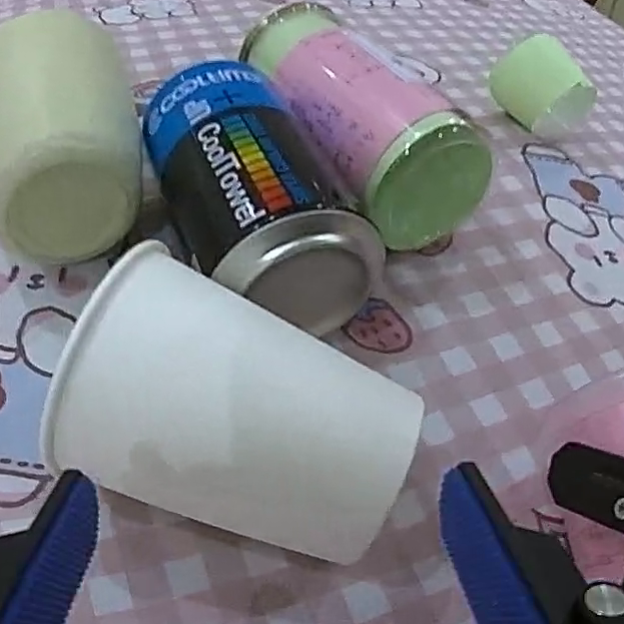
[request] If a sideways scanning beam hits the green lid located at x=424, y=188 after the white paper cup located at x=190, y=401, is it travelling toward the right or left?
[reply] Right
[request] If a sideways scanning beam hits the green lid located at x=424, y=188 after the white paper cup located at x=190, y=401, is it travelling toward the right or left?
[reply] Right
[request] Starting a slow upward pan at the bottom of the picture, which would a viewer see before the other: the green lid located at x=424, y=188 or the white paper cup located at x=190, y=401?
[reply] The white paper cup
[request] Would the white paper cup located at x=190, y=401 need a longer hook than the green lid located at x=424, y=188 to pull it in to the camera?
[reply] No
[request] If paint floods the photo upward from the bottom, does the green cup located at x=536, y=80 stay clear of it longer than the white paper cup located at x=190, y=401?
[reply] Yes
